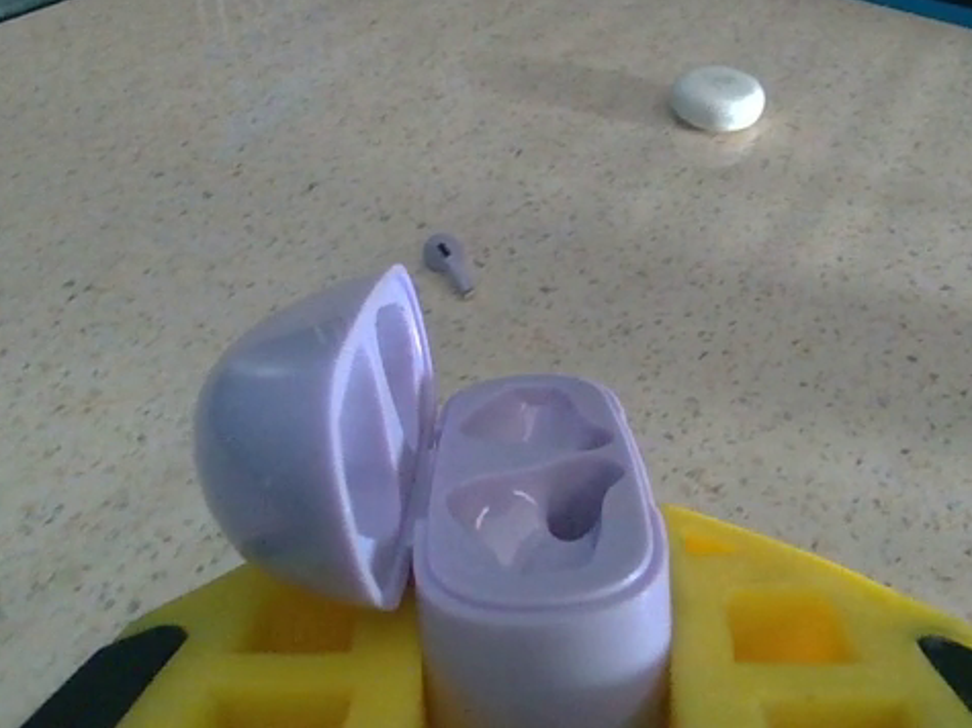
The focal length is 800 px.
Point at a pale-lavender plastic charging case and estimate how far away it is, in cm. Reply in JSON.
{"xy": [340, 483], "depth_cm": 5.6}
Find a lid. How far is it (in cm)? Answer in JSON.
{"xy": [318, 410], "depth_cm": 5.7}
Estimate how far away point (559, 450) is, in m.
0.08
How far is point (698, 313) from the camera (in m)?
0.32
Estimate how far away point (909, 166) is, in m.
0.41
